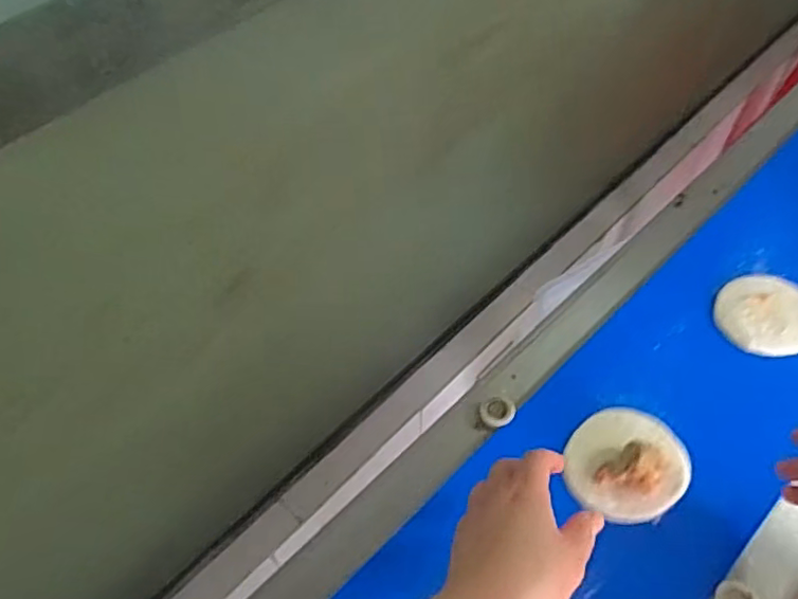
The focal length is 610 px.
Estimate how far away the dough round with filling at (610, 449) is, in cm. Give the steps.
Endpoints: (563, 468), (692, 468)
Actual span: about 10.9 cm
Span in pixels = 692 - 563 = 129 px
Distance = focal length * actual span / span in pixels = 610 * 10.9 / 129 = 51.5 cm
